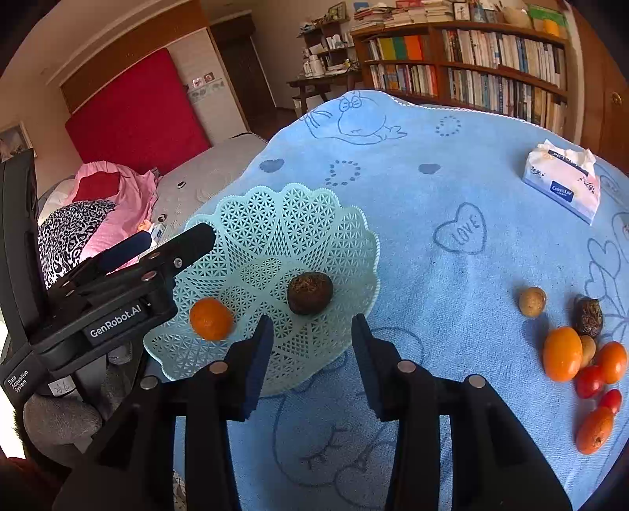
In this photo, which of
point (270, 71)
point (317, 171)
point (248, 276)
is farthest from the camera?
point (270, 71)

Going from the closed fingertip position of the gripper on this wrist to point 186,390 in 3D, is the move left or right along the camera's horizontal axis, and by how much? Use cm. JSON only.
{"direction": "left", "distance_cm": 4.3}

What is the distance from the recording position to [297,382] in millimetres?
128

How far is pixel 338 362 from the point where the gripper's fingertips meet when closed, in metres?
0.062

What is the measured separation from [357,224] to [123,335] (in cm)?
18.6

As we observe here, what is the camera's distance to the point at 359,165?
0.334 m

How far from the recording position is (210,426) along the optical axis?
1.90 inches

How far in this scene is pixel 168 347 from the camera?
0.164 meters

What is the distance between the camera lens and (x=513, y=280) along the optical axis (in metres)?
0.164

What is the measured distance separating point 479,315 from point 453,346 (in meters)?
0.037

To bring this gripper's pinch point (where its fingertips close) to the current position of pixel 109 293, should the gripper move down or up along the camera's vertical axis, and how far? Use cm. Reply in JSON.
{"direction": "up", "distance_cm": 2.3}

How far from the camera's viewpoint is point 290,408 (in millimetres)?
153

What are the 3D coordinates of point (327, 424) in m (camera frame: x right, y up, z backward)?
(0.011, -0.114, -0.139)

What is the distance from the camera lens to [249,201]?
0.863 feet

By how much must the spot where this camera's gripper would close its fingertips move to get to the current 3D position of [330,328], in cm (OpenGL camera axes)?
(1.3, -1.5, -4.7)

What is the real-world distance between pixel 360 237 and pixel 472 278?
0.111m

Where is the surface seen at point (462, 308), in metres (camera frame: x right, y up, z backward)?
(0.123, -0.040, -0.167)

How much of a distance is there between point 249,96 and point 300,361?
225.77 inches

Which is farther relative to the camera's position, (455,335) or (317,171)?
(317,171)

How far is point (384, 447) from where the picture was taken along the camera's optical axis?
0.388 ft

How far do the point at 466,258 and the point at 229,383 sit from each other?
0.715 ft

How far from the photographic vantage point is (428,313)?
0.177 metres

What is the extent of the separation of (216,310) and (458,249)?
0.228m

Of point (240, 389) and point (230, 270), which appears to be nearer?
point (240, 389)

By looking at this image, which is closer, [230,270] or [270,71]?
[230,270]

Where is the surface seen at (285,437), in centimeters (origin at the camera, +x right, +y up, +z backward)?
(-1.9, -12.7, -13.8)

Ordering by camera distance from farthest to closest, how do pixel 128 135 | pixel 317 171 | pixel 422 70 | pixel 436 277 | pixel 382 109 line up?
pixel 128 135, pixel 422 70, pixel 382 109, pixel 317 171, pixel 436 277
